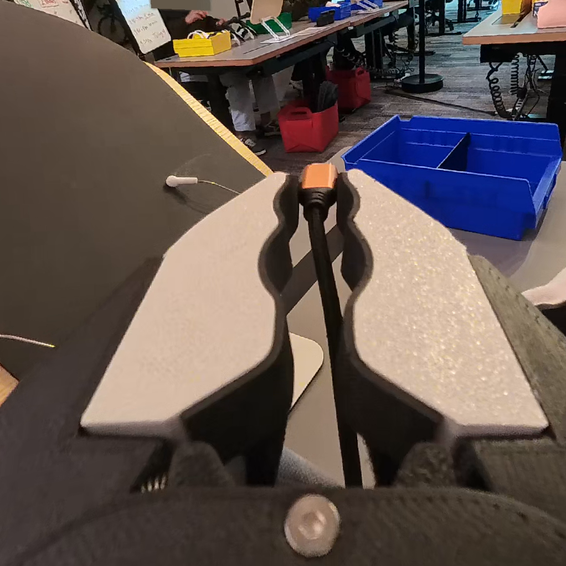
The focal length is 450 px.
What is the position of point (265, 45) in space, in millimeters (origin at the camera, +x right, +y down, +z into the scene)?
(-92, -1449, 2499)

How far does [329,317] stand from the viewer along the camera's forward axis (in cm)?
12.4

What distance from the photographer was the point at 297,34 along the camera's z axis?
269.1 cm

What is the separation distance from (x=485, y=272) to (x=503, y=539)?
50 millimetres

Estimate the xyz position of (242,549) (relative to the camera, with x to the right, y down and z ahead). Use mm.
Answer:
(-4, 27, 53)

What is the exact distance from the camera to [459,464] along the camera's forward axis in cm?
6.4

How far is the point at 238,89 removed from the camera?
2.797 meters

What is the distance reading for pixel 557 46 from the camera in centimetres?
148.1

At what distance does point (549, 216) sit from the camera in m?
0.631

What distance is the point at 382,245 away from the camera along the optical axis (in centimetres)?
9.5

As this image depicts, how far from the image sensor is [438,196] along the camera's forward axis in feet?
2.050

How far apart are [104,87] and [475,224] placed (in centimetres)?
50.8
